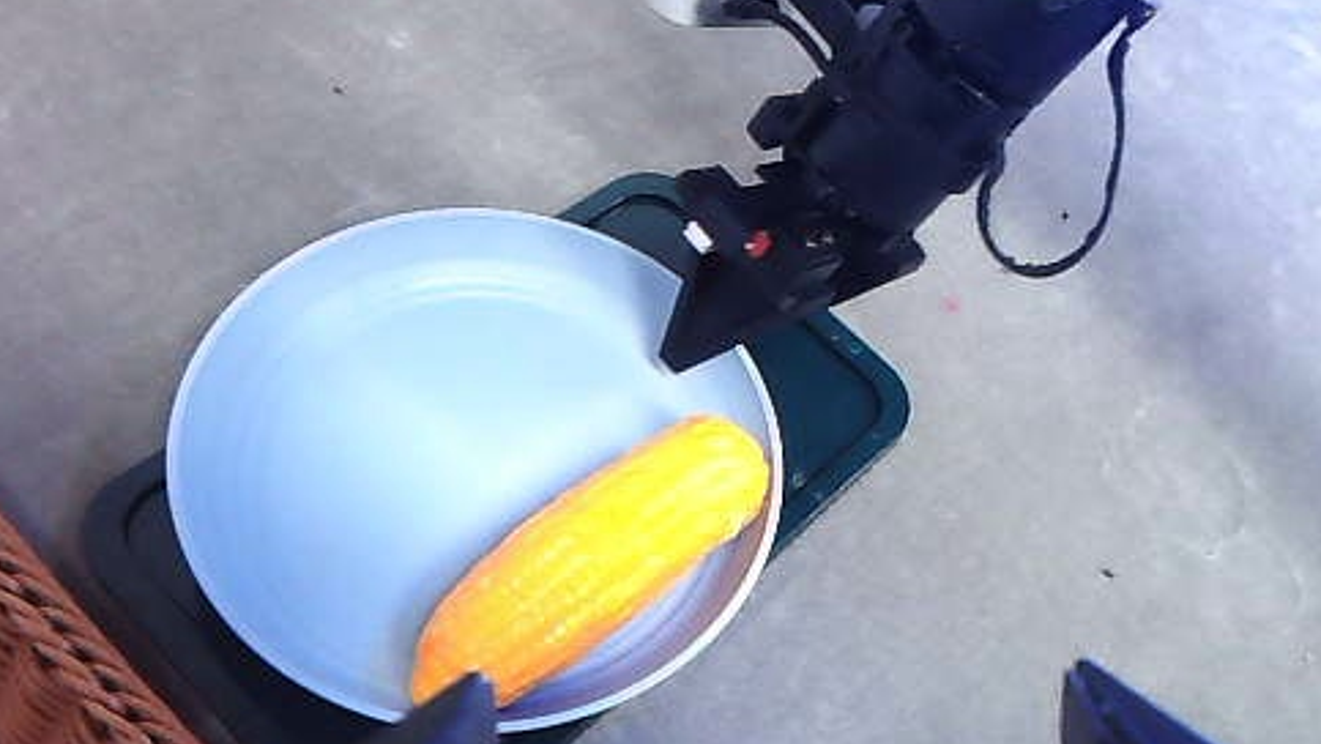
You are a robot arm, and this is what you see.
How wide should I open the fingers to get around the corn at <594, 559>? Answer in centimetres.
~4.6 cm
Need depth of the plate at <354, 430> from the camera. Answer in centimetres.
~44.6 cm
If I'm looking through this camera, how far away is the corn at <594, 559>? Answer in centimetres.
~39.7 cm
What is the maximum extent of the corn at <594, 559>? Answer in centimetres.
~13.7 cm
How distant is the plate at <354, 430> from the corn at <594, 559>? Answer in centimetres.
~11.3 cm
